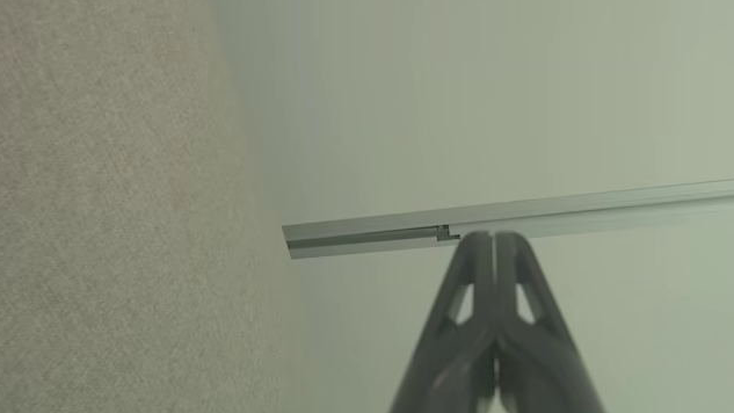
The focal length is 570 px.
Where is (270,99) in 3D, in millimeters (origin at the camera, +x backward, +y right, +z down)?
(-776, -118, -139)

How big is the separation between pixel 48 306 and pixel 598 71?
24.76 inches

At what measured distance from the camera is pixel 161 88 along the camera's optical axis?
1.094ft

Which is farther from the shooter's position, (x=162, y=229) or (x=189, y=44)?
(x=189, y=44)

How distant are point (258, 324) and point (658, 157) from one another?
570 mm

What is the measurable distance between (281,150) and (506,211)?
321mm

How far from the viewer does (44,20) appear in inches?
9.88

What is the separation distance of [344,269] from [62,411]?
679 mm

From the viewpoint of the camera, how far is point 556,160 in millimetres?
743

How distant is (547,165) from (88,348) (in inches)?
24.54

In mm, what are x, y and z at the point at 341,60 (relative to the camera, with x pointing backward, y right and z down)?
(-735, -29, -183)

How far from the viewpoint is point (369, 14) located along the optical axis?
0.701m

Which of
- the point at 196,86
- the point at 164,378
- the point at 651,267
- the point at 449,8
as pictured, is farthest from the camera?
the point at 651,267

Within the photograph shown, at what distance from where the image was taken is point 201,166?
36.8cm

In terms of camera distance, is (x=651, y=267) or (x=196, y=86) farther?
(x=651, y=267)

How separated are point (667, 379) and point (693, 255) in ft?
0.902

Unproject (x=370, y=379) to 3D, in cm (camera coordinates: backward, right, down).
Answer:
(-99.8, 0.9, 29.8)

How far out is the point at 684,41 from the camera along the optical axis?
2.057 ft

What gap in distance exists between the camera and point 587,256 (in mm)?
815

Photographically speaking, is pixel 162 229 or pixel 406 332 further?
pixel 406 332

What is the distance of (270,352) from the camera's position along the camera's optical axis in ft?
1.397

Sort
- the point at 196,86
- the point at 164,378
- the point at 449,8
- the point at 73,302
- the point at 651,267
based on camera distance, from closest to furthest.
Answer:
the point at 73,302
the point at 164,378
the point at 196,86
the point at 449,8
the point at 651,267

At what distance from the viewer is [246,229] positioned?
422 mm
